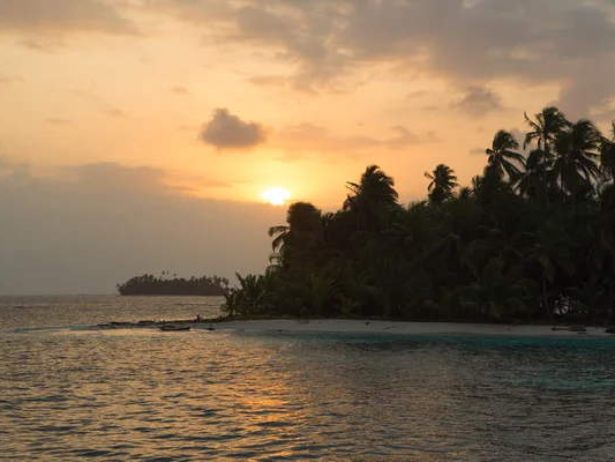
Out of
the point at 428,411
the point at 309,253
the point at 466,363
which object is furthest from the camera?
the point at 309,253

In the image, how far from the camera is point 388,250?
65.0 metres

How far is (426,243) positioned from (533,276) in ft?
34.2

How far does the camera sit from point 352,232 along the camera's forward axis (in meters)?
76.0

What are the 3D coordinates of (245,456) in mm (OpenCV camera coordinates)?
(-1527, 5527, 15825)

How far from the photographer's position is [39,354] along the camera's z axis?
143 ft

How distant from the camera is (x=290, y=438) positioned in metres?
17.9

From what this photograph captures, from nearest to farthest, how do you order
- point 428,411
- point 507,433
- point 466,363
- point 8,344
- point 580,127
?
1. point 507,433
2. point 428,411
3. point 466,363
4. point 8,344
5. point 580,127

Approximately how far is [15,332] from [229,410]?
5390cm

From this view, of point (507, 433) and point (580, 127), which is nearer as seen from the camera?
point (507, 433)

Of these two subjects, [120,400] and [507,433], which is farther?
[120,400]

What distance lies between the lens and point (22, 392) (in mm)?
26704

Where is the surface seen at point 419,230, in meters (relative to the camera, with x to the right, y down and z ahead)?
(11.05, -0.05, 64.12)

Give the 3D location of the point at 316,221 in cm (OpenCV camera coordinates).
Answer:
(108, -115, 7585)

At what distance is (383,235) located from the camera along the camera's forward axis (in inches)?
2592

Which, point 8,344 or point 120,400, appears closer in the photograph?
point 120,400

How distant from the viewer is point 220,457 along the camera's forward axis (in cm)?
1571

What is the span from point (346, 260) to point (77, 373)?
140 feet

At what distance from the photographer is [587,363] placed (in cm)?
3706

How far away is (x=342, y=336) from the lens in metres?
57.1

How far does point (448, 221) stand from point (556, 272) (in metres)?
10.8

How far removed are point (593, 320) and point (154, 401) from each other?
1811 inches

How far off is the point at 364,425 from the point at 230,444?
452cm
